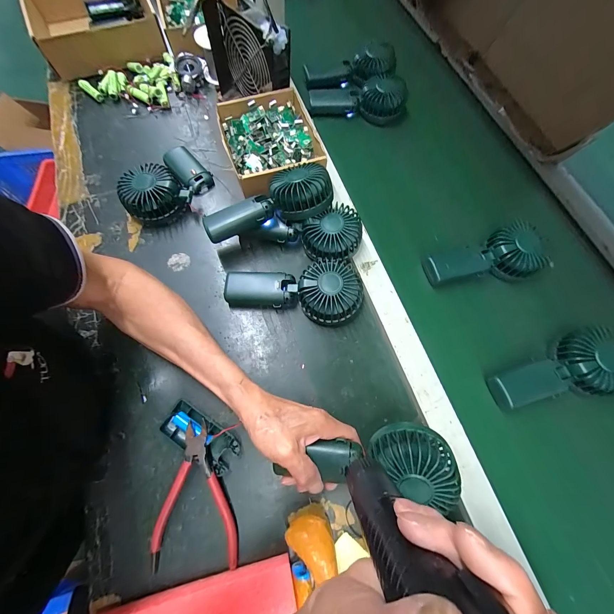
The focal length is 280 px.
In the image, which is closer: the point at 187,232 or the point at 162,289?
the point at 162,289

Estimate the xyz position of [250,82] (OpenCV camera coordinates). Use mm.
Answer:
(-100, -397, 494)

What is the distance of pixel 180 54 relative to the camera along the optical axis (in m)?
0.526

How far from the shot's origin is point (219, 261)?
415 mm

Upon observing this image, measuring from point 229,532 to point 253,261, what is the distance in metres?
0.335

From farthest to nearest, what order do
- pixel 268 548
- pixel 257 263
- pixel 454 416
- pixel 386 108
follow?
pixel 386 108
pixel 257 263
pixel 454 416
pixel 268 548

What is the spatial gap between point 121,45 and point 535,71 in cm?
90.5

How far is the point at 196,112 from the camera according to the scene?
0.510m

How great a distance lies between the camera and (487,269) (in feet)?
1.332

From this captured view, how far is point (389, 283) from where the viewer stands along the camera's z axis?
0.412 metres

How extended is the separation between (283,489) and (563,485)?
50.0 cm

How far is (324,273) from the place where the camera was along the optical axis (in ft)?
1.199

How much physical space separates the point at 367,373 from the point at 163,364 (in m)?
0.266

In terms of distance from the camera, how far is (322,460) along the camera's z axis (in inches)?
11.27

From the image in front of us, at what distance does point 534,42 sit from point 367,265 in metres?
0.670

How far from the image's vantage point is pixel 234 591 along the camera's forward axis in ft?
0.893

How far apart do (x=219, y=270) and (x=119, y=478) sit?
280 millimetres

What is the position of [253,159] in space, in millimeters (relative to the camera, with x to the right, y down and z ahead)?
(-85, -231, 439)

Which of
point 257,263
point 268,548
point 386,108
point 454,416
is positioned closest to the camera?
point 268,548

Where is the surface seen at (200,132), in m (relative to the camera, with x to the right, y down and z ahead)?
(-0.192, -0.314, 0.503)

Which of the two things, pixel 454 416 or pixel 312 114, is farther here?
pixel 312 114

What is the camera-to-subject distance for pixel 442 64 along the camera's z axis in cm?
62.2

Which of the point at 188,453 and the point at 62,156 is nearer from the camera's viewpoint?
the point at 188,453
